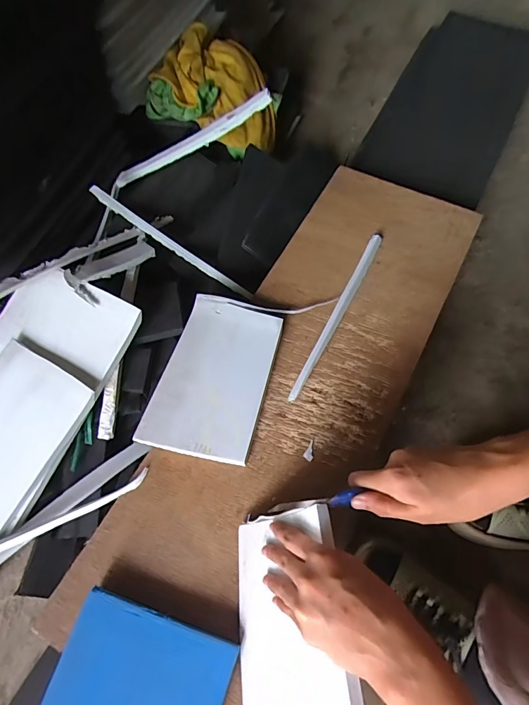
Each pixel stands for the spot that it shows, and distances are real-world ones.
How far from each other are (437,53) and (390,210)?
1.586ft

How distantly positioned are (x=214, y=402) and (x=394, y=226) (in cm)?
35.8

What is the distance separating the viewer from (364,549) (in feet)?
1.509

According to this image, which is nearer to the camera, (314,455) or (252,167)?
(314,455)

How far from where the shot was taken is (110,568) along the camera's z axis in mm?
418

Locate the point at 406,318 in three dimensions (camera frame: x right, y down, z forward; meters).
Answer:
(0.183, -0.044, 0.528)

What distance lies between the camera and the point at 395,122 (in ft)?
3.078

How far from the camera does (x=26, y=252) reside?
802 millimetres

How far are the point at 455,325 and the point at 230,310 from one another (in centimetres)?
34.9

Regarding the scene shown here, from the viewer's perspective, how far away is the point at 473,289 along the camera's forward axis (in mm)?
650

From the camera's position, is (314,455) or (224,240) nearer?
(314,455)

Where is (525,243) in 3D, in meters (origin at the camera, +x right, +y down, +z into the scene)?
(0.455, -0.190, 0.714)

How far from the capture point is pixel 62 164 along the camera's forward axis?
0.722m

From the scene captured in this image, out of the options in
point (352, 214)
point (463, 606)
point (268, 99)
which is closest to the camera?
point (463, 606)

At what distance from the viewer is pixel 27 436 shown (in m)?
0.484

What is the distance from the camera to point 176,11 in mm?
673

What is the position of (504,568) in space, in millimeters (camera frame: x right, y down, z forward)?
(290, 261, 497)

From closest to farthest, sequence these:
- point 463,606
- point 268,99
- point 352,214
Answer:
point 463,606
point 268,99
point 352,214

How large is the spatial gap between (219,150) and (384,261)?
0.344 metres

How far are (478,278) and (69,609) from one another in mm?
699

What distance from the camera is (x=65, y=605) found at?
15.88 inches

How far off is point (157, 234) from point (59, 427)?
0.919 ft

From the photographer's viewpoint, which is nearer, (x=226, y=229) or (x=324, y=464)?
(x=324, y=464)
